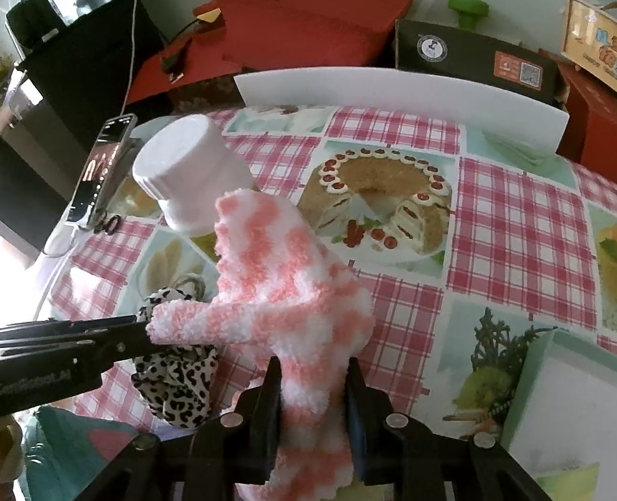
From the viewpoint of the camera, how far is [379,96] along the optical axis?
286 millimetres

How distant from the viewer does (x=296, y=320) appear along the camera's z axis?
0.087 meters

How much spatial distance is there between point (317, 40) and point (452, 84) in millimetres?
153

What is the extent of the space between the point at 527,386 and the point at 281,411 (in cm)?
12.3

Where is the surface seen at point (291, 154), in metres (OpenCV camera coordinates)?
(-0.015, -0.089, 0.257)

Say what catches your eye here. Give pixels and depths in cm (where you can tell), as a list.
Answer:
- fluffy pink-and-white sock (286, 296): 9.7 cm
- white box (589, 419)

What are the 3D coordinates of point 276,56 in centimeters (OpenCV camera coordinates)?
(-4.0, -24.6, 30.6)

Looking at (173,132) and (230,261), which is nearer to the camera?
(230,261)

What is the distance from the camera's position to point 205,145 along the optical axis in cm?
12.7

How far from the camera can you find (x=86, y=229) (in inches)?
11.28

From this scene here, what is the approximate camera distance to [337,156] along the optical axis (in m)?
0.242

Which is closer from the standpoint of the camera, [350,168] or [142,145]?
[350,168]

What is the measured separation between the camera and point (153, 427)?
0.152 m

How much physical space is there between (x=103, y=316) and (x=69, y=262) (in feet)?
0.410

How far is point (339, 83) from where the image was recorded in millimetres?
294

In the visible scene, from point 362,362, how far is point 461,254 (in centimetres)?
9.5

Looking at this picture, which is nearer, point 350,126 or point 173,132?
point 173,132

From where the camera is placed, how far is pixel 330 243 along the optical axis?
0.199 metres
